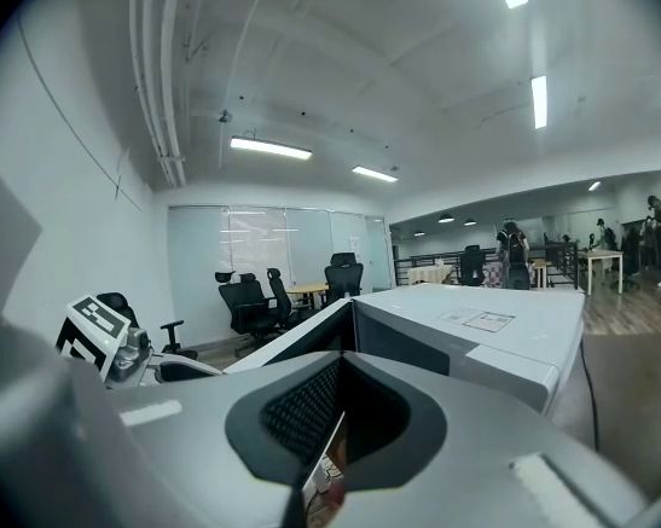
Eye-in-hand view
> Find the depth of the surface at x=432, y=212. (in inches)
165.5 inches, roughly.
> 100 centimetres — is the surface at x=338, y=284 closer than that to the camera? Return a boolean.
False
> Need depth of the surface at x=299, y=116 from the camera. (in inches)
Its depth is about 107.5 inches.
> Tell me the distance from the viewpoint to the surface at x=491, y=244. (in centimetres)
Roughly 471.6 centimetres.
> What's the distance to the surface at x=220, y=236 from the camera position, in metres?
About 3.011 metres from the camera.
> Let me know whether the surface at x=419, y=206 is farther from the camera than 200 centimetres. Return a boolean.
True
